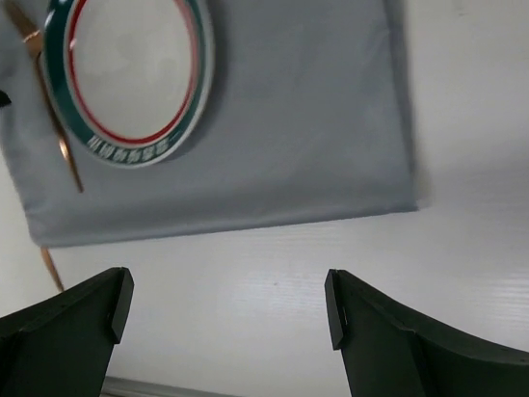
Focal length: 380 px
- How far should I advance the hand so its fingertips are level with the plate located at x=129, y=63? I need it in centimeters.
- That'd be 27.7 cm.
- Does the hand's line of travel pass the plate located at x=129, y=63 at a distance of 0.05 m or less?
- No.
